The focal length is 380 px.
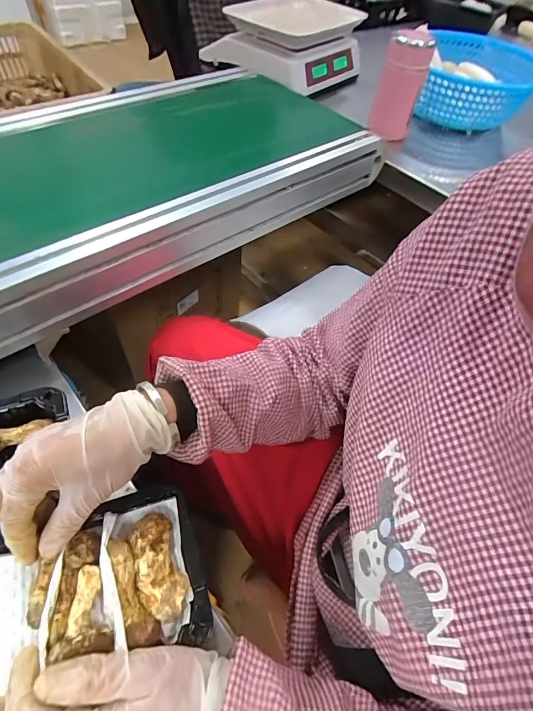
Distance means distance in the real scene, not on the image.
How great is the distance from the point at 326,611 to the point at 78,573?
22.1 cm

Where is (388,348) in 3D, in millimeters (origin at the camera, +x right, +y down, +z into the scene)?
(89, -5, 276)

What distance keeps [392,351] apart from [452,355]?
0.042m

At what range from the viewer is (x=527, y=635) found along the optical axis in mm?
181

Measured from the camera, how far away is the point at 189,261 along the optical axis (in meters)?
0.496

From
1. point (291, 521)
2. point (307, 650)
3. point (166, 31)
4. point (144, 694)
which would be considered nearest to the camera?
point (144, 694)

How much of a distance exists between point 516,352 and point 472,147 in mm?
702

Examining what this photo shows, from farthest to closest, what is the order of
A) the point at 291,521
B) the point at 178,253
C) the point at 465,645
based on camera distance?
the point at 178,253, the point at 291,521, the point at 465,645

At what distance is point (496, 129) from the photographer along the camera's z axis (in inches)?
29.11

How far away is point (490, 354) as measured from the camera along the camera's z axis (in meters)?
0.229

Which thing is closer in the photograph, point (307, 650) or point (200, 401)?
point (200, 401)

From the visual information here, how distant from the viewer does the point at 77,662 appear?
0.765 ft

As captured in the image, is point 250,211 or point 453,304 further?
point 250,211

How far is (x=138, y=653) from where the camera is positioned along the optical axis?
0.245m

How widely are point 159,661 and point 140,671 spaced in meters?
0.013

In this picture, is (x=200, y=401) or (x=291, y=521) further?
(x=291, y=521)

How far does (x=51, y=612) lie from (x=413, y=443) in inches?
10.99

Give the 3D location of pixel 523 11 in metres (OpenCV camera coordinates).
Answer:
(0.754, -1.008, 1.116)

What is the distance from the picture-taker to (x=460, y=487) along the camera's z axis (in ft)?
0.751

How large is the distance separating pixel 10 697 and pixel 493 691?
10.50 inches

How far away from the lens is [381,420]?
0.927 ft

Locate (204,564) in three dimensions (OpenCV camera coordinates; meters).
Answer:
(-0.127, 0.427, 0.779)

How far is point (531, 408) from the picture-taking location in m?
0.195
